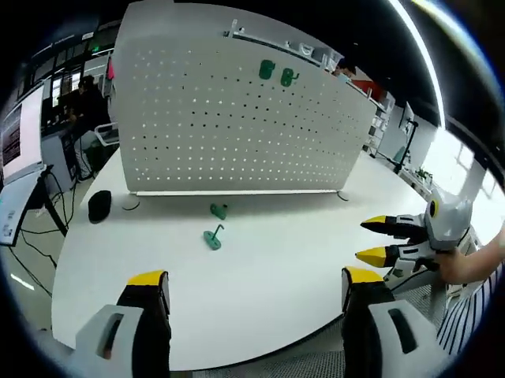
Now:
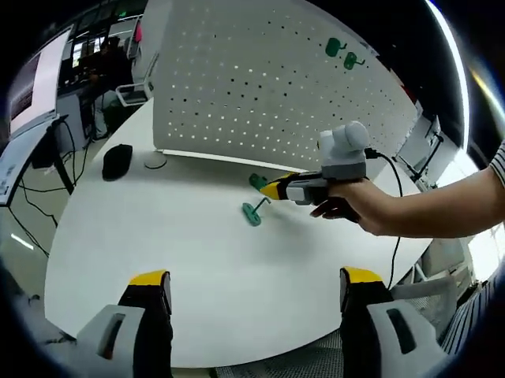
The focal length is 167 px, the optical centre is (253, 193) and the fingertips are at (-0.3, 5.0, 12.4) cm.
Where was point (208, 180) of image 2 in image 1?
[175, 215]
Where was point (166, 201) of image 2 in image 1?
[142, 237]
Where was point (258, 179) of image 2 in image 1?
[216, 208]
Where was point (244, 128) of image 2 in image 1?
[199, 164]
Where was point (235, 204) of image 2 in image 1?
[198, 233]
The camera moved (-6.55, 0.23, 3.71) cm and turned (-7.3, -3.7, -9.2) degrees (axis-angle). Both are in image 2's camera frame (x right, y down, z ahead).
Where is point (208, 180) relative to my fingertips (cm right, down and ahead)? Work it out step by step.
In image 1: (175, 215)
Lens distortion: too large to triangulate
Depth ≈ 31.4 cm
Right of the camera ≈ -8.7 cm
Down from the camera ≈ -2.6 cm
Offset = (right, down, depth) - fingertips = (-8.7, -2.6, 31.4) - (-0.3, 5.0, 12.4) = (-8.4, -7.6, 19.0) cm
Between the fingers? no
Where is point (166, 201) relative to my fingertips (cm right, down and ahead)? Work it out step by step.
In image 1: (142, 237)
Lens distortion: too large to triangulate
Depth ≈ 25.1 cm
Right of the camera ≈ -14.4 cm
Down from the camera ≈ 1.3 cm
Offset = (right, down, depth) - fingertips = (-14.4, 1.3, 25.1) - (-0.3, 5.0, 12.4) = (-14.1, -3.7, 12.7) cm
Between the fingers? no
